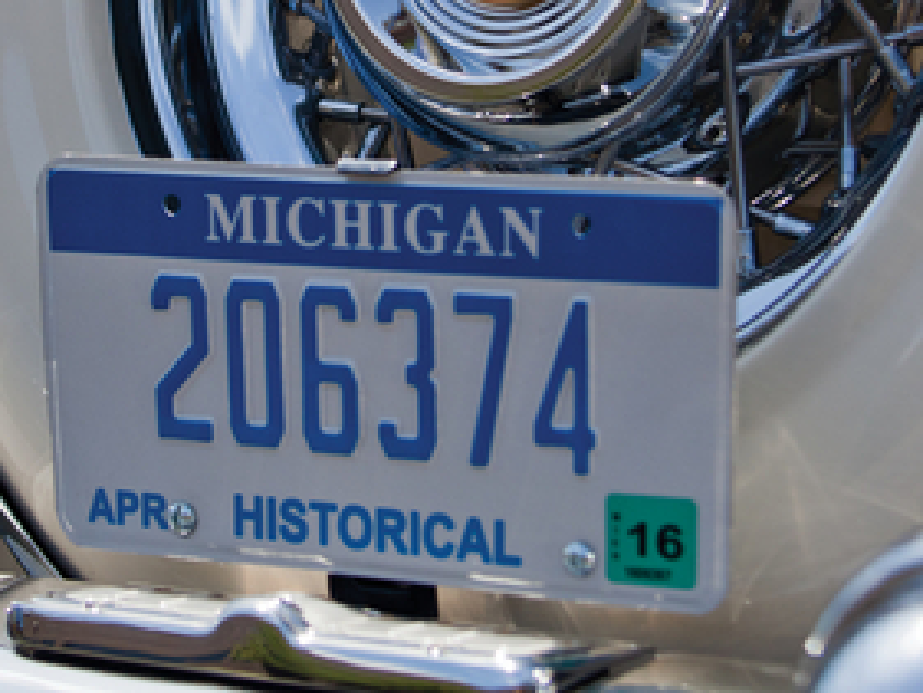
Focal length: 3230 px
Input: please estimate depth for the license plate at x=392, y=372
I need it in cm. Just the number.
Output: 121.8
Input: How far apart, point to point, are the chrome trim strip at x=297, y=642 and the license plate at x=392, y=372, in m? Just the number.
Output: 0.107
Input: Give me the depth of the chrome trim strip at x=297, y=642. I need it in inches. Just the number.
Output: 46.6
